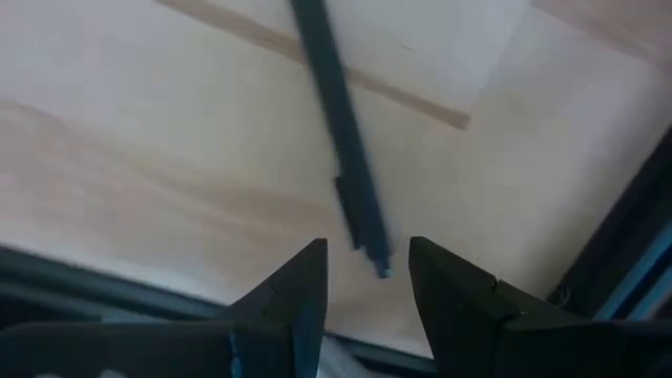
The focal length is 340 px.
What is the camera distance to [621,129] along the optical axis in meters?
0.124

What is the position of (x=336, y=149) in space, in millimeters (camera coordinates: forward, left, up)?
(119, 0, 14)

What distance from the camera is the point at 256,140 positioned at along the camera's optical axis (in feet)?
0.380

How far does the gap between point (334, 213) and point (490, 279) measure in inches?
2.56

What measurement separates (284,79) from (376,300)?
9.6cm

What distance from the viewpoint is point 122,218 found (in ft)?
0.402

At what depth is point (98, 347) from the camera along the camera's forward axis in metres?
0.035

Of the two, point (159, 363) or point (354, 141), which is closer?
point (159, 363)

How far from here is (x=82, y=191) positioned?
4.63 inches

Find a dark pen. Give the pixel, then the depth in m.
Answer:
[341, 158], 0.120 m

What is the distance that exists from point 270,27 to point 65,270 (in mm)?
117

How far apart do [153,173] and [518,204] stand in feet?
0.445

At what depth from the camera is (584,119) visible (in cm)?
12.2

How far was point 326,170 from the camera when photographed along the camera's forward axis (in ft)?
0.399

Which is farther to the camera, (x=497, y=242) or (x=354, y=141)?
(x=497, y=242)

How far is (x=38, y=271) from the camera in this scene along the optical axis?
0.413 feet

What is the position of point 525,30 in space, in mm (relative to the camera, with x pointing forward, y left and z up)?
(109, -61, 51)

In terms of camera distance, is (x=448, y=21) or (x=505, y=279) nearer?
(x=448, y=21)
